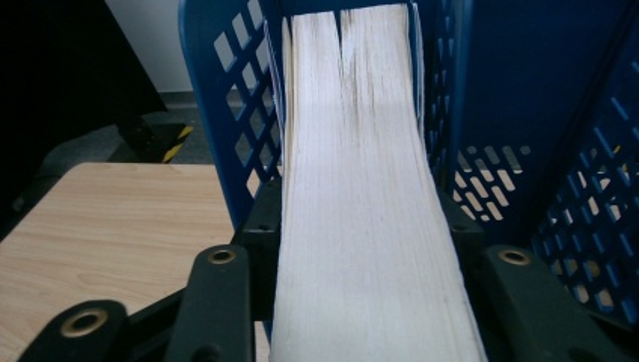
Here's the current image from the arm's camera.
Question: Let me check the distance from the spot at pixel (x=71, y=47) to the spot at pixel (x=146, y=258). [inches] Answer in JSON.
Answer: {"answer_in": 47.7}

Question: For this image, determine the depth of the spot at pixel (x=146, y=258). [inches] Answer in JSON.
Answer: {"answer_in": 14.9}

Question: The spot at pixel (x=21, y=261) vs the spot at pixel (x=216, y=346), which is nearer the lens? Answer in JSON.
Answer: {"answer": "spot at pixel (x=216, y=346)"}

Question: Tell me the distance from the camera to the spot at pixel (x=154, y=285). [inches] Answer in JSON.
Answer: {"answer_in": 13.9}

Question: What distance separates the spot at pixel (x=496, y=187) from the camera in inches? Answer in JSON.
Answer: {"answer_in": 10.9}

Question: For this image, determine the depth of the spot at pixel (x=71, y=47). [inches] Answer in JSON.
Answer: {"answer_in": 46.5}

Question: How far does the camera sit from the spot at pixel (x=624, y=85) in inches? Answer in JSON.
Answer: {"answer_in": 5.8}

Question: Not the pixel distance, the real one: how far is the spot at pixel (x=21, y=261) from the spot at pixel (x=216, y=346) in inches? Answer in JSON.
Answer: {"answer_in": 20.4}

